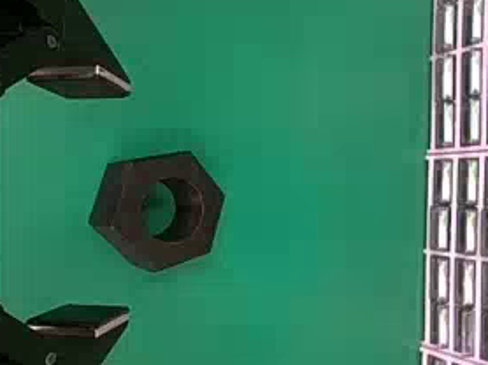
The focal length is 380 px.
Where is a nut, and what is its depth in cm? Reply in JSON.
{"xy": [164, 250], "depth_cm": 28.7}
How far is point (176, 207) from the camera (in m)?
0.339
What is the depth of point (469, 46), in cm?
59.5
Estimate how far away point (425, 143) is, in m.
0.641
